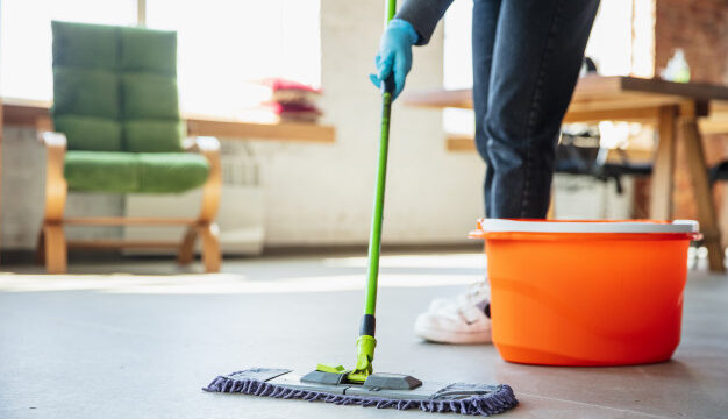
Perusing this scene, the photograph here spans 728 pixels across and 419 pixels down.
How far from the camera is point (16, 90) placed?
13.4 ft

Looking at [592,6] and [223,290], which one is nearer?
[592,6]

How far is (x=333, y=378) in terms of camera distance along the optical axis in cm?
116

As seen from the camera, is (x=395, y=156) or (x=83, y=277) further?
(x=395, y=156)

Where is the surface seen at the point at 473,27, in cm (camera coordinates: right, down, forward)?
(23, -38, 179)

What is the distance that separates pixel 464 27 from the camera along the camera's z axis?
5625 millimetres

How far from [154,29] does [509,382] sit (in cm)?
319

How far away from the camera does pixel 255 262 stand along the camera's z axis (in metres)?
4.11

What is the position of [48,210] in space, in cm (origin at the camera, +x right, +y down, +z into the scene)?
(-122, 0, 334)

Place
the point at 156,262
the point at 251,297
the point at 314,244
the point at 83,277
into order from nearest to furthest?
1. the point at 251,297
2. the point at 83,277
3. the point at 156,262
4. the point at 314,244

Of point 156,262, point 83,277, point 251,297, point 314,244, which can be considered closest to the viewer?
point 251,297

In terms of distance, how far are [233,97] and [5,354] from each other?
3.33 meters

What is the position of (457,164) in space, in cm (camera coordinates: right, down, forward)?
(59, -28, 544)

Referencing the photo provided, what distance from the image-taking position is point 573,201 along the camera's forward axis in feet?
19.5

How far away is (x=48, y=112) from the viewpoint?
3.97m

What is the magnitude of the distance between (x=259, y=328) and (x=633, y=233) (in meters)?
0.84

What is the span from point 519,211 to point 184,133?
2714mm

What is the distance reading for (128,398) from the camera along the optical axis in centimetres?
115

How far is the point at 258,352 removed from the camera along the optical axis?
1.54 meters

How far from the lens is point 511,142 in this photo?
5.29ft

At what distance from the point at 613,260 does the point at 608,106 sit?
226 centimetres

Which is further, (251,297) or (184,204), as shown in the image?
(184,204)

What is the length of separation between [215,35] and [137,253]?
1264mm
